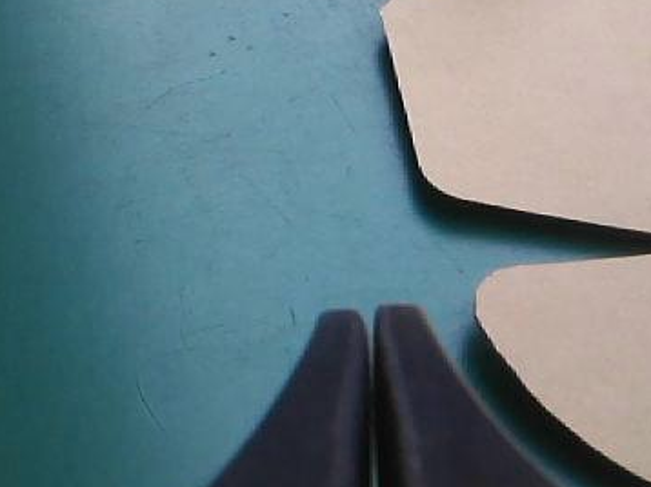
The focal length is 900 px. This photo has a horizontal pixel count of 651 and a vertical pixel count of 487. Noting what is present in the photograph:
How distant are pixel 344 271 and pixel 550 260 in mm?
77

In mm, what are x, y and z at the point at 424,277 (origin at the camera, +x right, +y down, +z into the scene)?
(36, 12, 328)

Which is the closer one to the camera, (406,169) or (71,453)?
(71,453)

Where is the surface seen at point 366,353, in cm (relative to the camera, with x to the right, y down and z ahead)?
(0.5, 1.2, 10.4)

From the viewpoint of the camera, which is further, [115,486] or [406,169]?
[406,169]

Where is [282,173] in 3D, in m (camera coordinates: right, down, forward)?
(-0.017, -0.028, 0.356)

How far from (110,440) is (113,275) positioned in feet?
0.202

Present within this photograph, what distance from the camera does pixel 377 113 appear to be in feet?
1.239

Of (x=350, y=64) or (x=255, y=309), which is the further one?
(x=350, y=64)

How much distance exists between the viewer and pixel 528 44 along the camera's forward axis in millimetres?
405

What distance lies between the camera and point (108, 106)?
37.6 cm

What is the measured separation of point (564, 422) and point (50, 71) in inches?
9.97

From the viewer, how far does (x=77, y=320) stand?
314 mm

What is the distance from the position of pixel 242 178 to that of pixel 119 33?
0.346 ft

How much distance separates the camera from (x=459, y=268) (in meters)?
0.330

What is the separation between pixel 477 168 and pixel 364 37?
0.092 metres

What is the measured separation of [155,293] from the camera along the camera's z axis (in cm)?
32.1

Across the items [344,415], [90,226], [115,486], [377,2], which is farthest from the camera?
[377,2]

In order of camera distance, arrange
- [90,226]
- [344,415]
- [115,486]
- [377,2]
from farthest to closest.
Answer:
[377,2]
[90,226]
[115,486]
[344,415]

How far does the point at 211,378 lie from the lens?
0.302 metres

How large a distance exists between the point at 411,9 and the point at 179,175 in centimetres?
14.5

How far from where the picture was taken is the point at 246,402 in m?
0.298

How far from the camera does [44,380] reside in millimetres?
301
